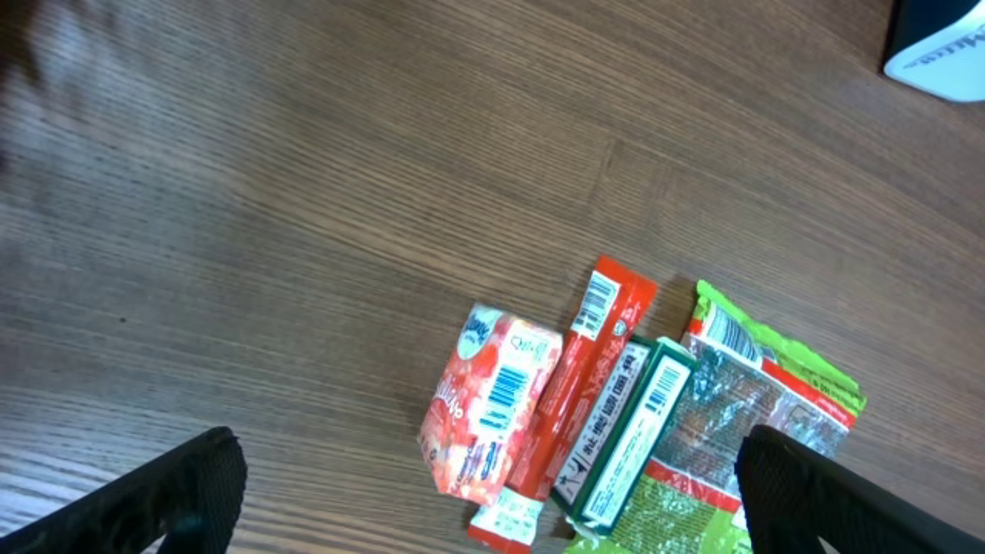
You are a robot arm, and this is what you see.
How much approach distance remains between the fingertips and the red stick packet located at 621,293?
15.4 centimetres
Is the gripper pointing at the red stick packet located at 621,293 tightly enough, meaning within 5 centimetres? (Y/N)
N
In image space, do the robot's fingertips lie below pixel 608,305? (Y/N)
Y
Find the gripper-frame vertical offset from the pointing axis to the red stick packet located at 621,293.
down 4.6 centimetres
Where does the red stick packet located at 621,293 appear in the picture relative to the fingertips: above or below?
above
